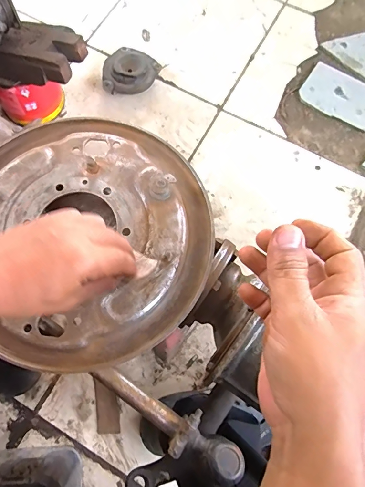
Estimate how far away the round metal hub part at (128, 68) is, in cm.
89.1
